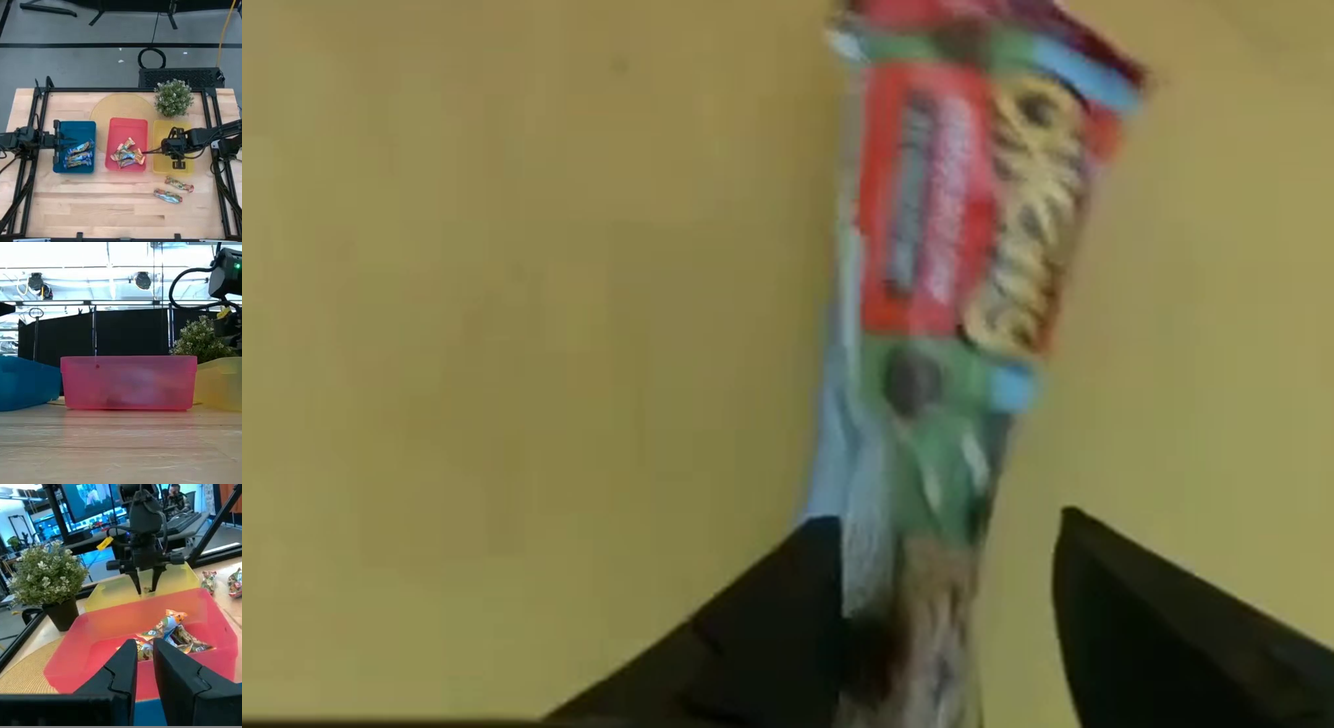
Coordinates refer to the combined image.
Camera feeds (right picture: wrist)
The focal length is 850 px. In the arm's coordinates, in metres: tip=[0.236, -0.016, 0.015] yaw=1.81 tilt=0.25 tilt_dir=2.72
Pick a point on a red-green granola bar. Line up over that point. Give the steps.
Red-green granola bar: pixel (937, 321)
Going straight down, the gripper lands at: (947, 545)
Error right in the image ≈ -0.006 m
Error up in the image ≈ 0.030 m
Image right, in the arm's axes = (cos(yaw), sin(yaw)) = (cos(1.81), sin(1.81)) = (-0.237, 0.972)
Image up, in the arm's axes = (-sin(yaw), cos(yaw)) = (-0.972, -0.237)
Move = error right × image right + error up × image up = -0.006 × (-0.237, 0.972) + 0.030 × (-0.972, -0.237) = (-0.028, -0.013) m
Goal = tip + move = (0.236, -0.016) + (-0.028, -0.013) = (0.208, -0.029) m
Distance to move = √((-0.028)² + (-0.013)²) = 0.031 m
Already lined up (within 0.02 m)? 0.031 ≥ 0.02, so no
